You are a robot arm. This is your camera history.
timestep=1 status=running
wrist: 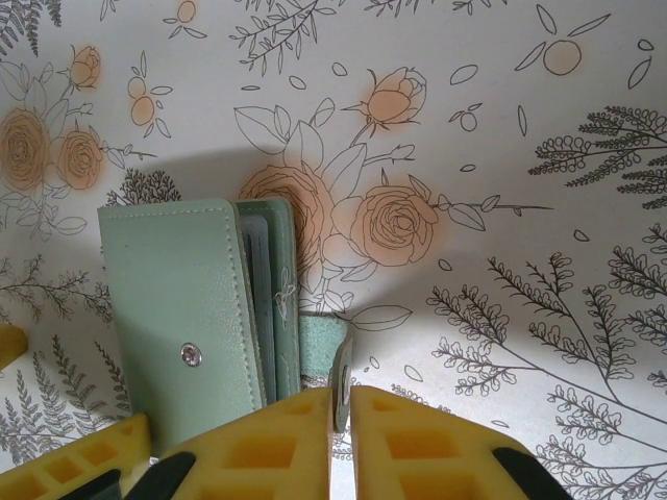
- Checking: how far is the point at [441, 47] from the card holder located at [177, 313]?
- 0.119 meters
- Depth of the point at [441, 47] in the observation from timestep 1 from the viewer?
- 0.121 meters
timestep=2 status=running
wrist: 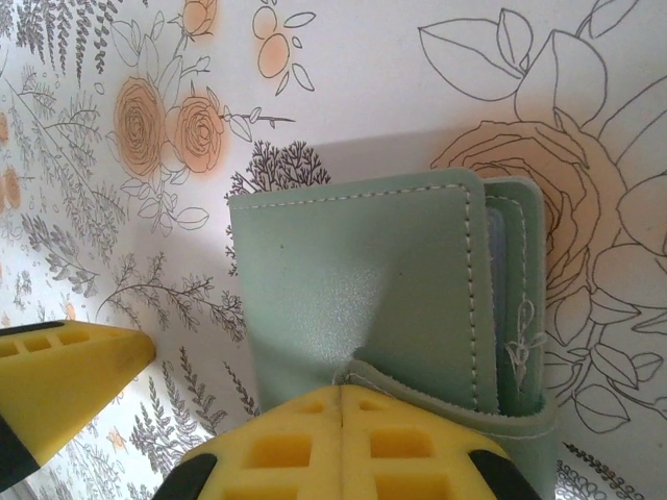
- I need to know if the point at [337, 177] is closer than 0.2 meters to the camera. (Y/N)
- Y
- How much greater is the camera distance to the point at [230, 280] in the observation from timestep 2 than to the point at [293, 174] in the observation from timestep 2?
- 0.025 meters
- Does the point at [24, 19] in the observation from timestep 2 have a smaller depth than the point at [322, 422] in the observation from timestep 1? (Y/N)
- N
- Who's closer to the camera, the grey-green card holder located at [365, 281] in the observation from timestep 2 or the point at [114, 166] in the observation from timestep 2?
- the grey-green card holder located at [365, 281] in the observation from timestep 2
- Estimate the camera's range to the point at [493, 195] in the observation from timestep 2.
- 0.078 meters
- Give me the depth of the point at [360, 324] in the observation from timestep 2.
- 0.091 meters
